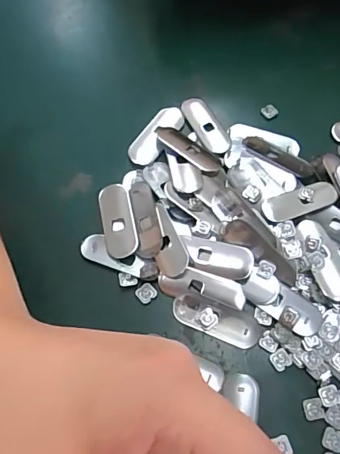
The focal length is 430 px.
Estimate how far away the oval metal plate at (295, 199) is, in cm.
26.5
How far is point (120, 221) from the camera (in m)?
0.26
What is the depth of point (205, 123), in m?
0.29
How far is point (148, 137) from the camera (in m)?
0.29
